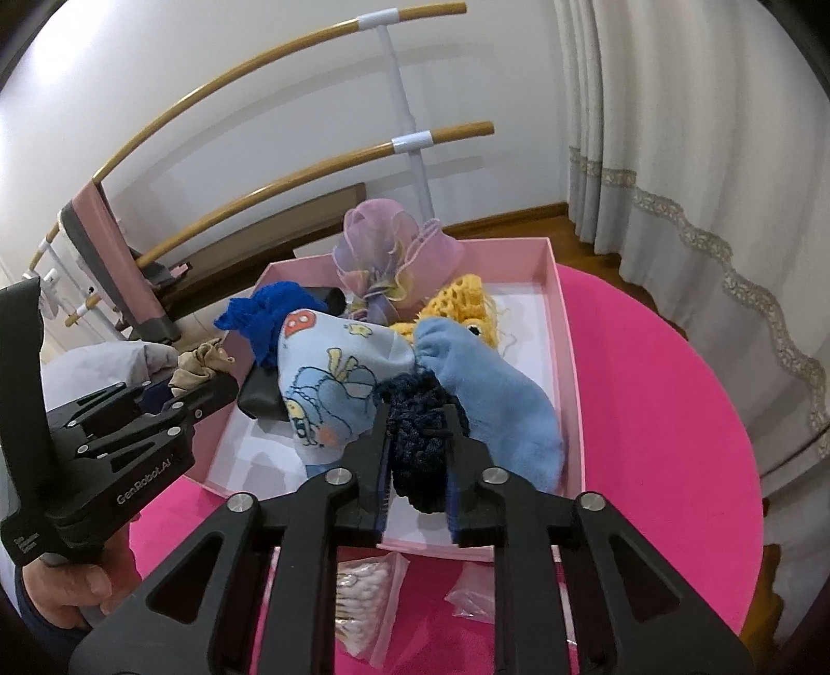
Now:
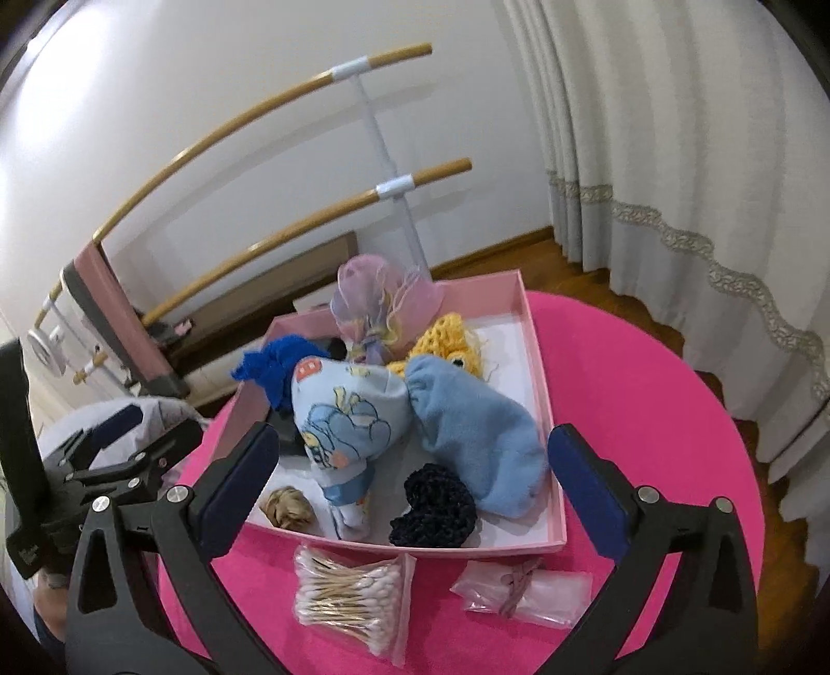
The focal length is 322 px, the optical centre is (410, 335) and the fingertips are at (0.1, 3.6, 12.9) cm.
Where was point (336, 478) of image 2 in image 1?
[323, 457]
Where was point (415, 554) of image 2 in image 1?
[408, 552]
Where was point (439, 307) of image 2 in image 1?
[457, 266]
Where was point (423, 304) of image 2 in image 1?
[439, 261]
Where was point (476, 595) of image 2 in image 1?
[469, 603]
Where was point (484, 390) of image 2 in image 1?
[502, 365]
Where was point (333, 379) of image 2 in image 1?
[328, 338]
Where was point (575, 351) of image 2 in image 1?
[599, 335]
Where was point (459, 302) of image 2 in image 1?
[477, 264]
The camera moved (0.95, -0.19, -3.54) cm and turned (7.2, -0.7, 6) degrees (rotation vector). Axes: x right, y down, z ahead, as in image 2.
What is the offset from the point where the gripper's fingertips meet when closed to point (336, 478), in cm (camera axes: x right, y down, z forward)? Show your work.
Same point in image 1: (323, 457)
Lens distortion: too large to triangulate
Estimated depth ≈ 18.6 cm
Right of the camera ≈ -4.7 cm
Down from the camera ≈ 9.1 cm
From the fingertips = (right, down, depth) - fingertips = (-4.7, 9.1, 18.6) - (0.1, 3.6, 12.9) = (-4.8, 5.5, 5.7) cm
Would closing now pinch that exact spot? no
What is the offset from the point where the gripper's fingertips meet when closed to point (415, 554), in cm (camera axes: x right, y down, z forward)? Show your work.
Same point in image 1: (408, 552)
Lens distortion: significant, but it mostly cancels in the depth
Without the rotation = (408, 552) rotated by (-7.2, 0.7, -6) degrees = (439, 615)
Shift in y = 615 - 554 = 61 px
Pixels from centre = 615 - 335 = 280 px
Depth = (focal length · move down - pixels from centre · move ahead) / shift = (322 · (-0.19) - 280 · (-3.54)) / 61 = (-61.18 - (-991.2)) / 61 = 930.02 / 61 = 15.2 cm
Right of the camera ≈ 0.2 cm
Down from the camera ≈ 12.5 cm
From the fingertips = (right, down, depth) - fingertips = (0.2, 12.5, 15.2) - (0.1, 3.6, 12.9) = (0.1, 8.9, 2.3) cm
Would closing now pinch that exact spot? no
